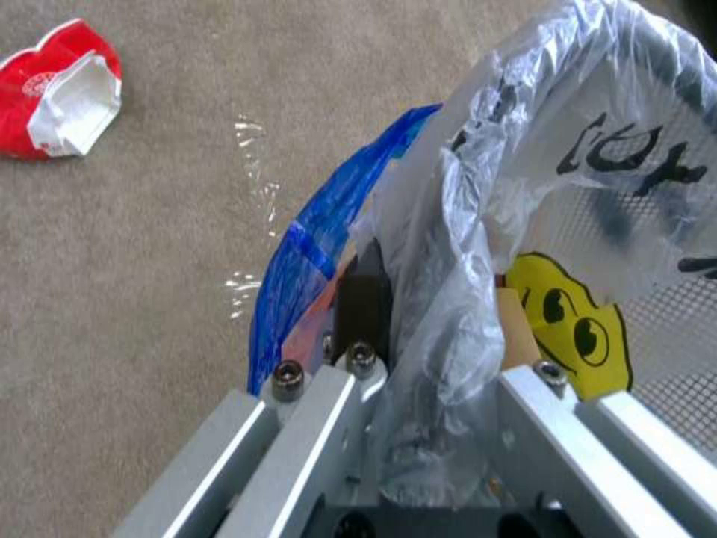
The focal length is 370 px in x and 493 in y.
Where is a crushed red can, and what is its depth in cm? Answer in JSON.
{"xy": [60, 84], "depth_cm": 35.4}
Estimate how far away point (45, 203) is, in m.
0.358
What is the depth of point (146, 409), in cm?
34.7
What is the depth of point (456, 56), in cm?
79.0
